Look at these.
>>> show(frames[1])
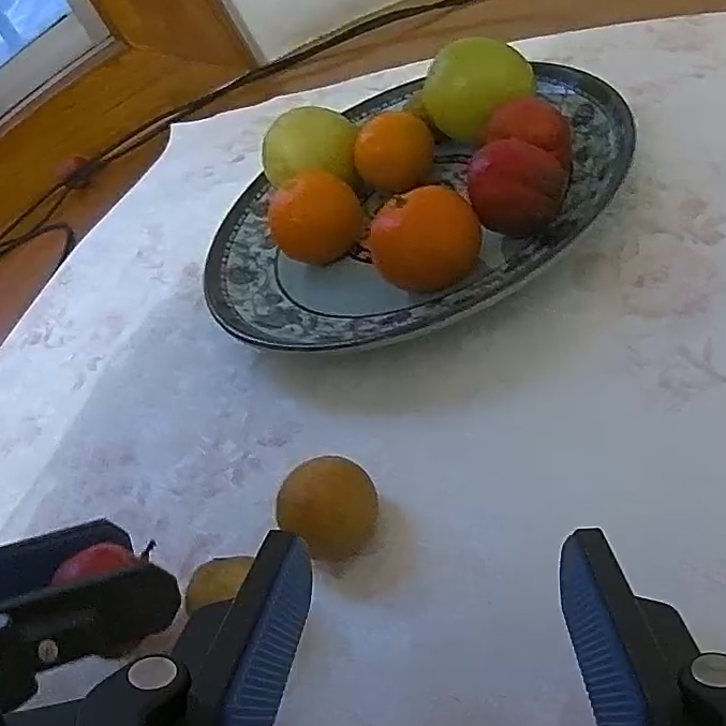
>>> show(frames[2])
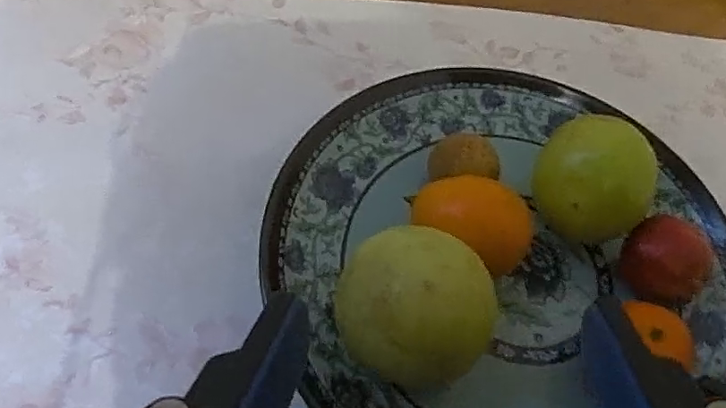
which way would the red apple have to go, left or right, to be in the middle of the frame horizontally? left
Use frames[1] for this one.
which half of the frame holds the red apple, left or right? right
